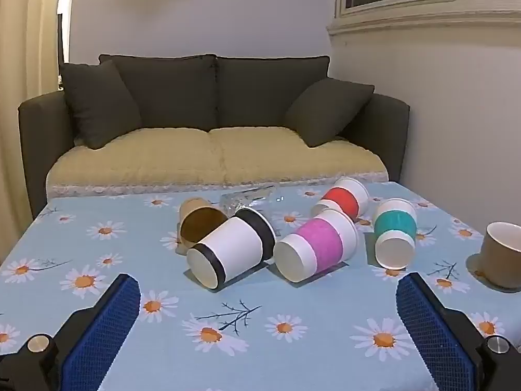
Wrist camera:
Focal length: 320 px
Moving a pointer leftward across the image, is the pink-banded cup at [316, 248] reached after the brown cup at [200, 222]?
no
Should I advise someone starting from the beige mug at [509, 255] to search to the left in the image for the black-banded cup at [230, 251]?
yes
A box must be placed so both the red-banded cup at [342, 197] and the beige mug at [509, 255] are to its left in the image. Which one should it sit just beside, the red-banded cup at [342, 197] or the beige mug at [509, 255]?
the beige mug
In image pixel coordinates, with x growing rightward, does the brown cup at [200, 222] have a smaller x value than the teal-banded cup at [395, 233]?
yes
